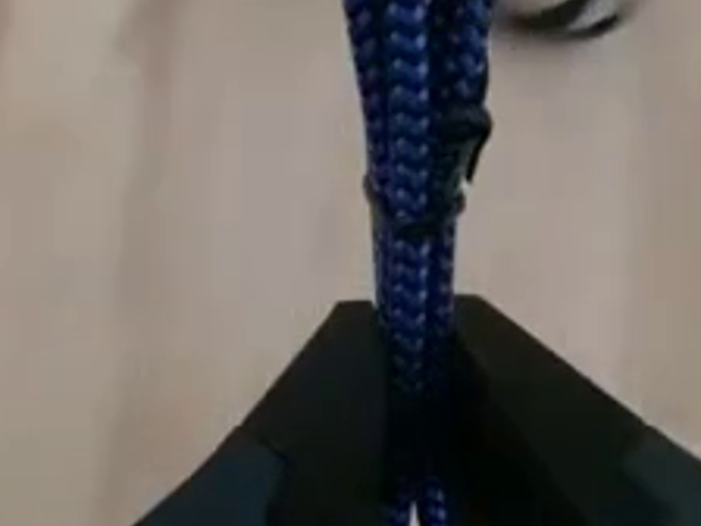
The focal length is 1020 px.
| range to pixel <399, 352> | 9.4 cm |
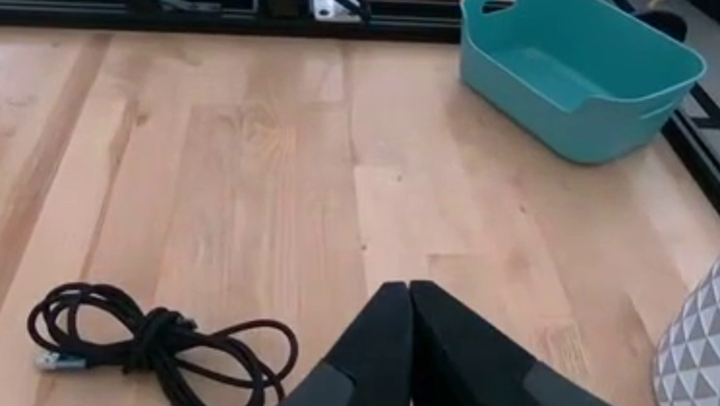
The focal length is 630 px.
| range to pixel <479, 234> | 46.2 cm |
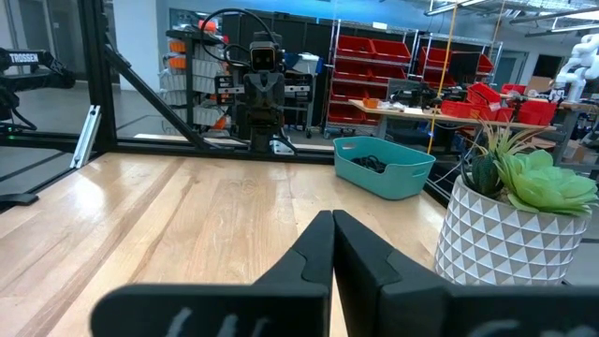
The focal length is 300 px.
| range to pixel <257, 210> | 49.2 cm |
